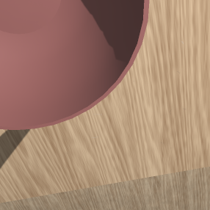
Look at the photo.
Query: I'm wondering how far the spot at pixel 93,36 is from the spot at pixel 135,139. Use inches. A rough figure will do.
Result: 6 inches.
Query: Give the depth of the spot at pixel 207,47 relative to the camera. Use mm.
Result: 267 millimeters.
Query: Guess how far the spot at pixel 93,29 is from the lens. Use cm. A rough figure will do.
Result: 22 centimeters.
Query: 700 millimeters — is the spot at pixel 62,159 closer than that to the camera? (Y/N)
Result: Y.
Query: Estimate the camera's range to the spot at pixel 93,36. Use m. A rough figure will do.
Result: 0.22 meters.
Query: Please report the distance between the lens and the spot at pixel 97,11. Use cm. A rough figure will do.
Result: 21 centimeters.
